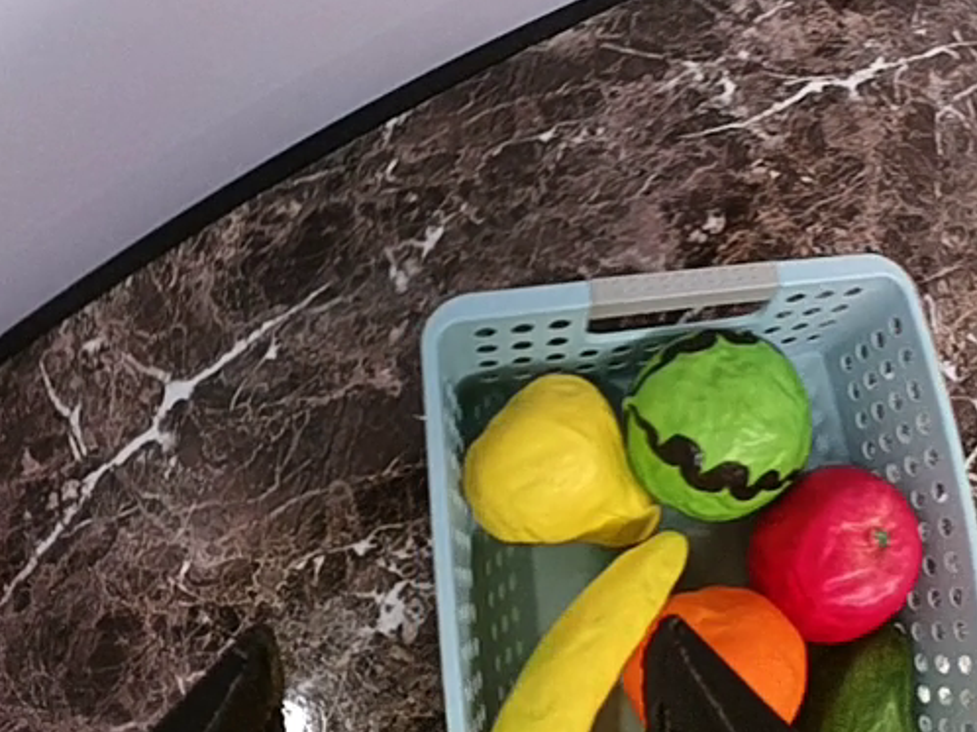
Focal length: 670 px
(1) How far do the arm's fingertips sit from the food at (573, 668)?
Solution: The gap is 13.9cm.
(2) how far ahead of the gripper tips is the glossy round orange at (738, 621) along its axis
Solution: Still 8.4cm.
(3) Is the gripper going to be short of the basket at (844, 316) even after moving 38cm in the direction it points? Answer yes or no.
Solution: no
(4) How far do I need to slide sideways to line up with the basket at (844, 316)?
Solution: Estimate: 18.0cm right.
(5) What left-right shift would put the TCP in line with the glossy round orange at (738, 621)?
Solution: Estimate: 10.2cm right.
